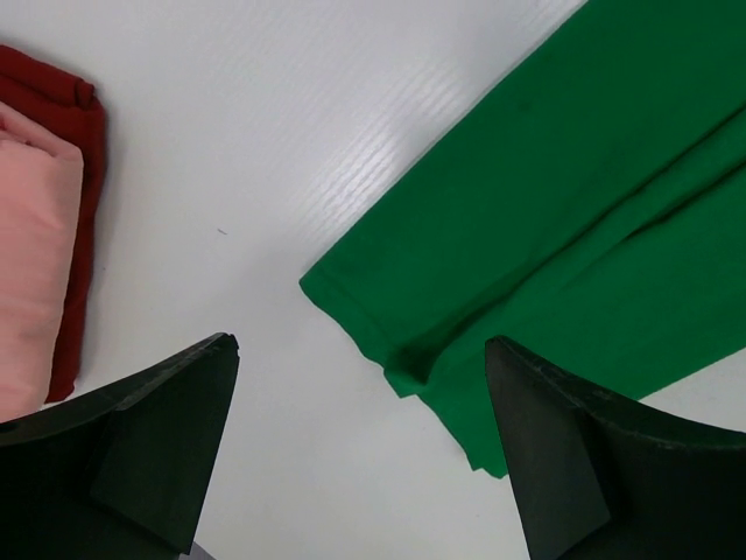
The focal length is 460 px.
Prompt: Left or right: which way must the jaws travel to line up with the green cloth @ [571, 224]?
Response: Right

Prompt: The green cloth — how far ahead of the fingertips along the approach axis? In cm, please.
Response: 10.7 cm

